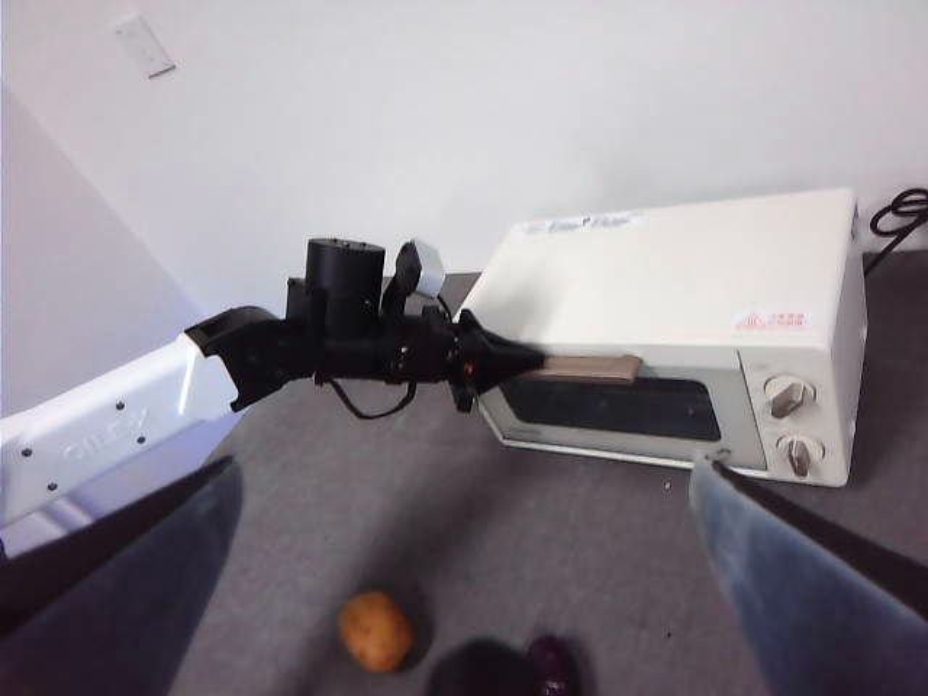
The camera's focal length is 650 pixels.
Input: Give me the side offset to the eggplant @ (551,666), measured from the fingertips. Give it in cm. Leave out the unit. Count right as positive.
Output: +0.9
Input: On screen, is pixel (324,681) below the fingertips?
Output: yes
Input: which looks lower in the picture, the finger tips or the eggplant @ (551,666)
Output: the eggplant @ (551,666)
